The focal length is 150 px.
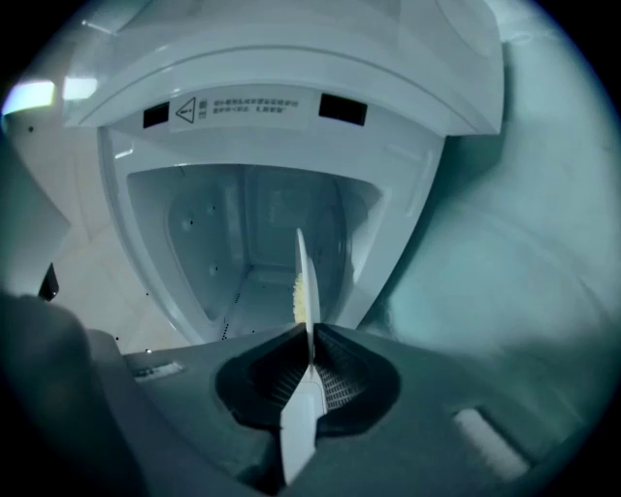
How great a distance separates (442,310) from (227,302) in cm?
32.9

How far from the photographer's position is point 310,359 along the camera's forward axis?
9.7 cm

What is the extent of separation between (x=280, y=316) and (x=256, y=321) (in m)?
0.052

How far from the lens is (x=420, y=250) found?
93mm

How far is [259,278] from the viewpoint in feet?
1.239

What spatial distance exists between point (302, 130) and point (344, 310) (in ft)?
0.432

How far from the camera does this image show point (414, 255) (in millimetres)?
98

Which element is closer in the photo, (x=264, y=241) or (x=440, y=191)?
(x=440, y=191)

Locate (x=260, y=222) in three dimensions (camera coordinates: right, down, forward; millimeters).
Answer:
(-118, -61, 321)

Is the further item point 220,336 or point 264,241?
point 264,241

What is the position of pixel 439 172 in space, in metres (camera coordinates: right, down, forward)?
(0.087, -0.053, 0.074)

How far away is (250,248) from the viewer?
0.357 m

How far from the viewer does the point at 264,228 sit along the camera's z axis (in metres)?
0.330

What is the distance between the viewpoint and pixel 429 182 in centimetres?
6.5

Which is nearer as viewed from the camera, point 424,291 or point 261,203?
point 424,291

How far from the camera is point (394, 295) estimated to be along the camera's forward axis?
0.114m
